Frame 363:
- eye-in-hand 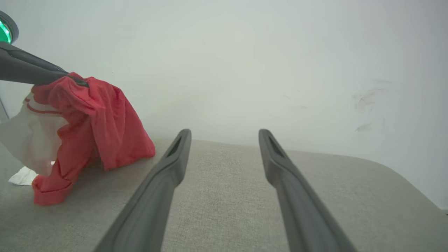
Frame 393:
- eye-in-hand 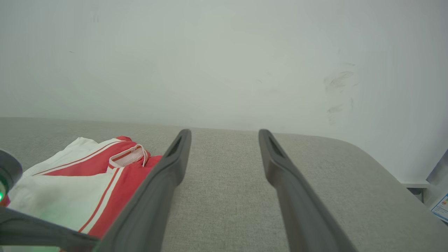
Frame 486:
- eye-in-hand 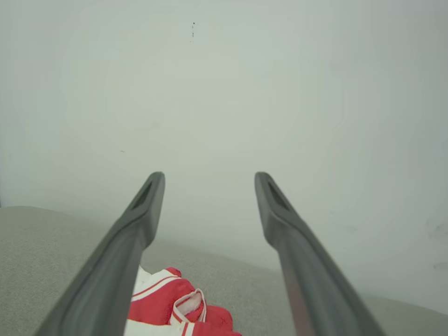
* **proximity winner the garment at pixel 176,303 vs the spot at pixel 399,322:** the garment at pixel 176,303
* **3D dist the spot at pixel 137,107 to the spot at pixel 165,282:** 50.1 cm
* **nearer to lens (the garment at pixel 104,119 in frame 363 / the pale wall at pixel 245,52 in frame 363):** the garment
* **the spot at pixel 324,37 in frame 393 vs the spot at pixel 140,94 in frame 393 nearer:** the spot at pixel 324,37 in frame 393
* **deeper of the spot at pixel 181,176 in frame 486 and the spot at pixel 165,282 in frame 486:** the spot at pixel 181,176 in frame 486
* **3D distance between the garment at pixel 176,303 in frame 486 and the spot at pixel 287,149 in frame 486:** 42.2 cm
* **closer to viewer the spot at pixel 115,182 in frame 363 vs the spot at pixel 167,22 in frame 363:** the spot at pixel 115,182 in frame 363
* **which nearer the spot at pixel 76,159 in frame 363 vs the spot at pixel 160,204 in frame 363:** the spot at pixel 160,204 in frame 363
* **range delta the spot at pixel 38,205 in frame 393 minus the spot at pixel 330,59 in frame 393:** -32.5 cm
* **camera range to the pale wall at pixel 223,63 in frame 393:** 51.7 cm
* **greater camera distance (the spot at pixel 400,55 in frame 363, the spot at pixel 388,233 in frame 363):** the spot at pixel 400,55 in frame 363
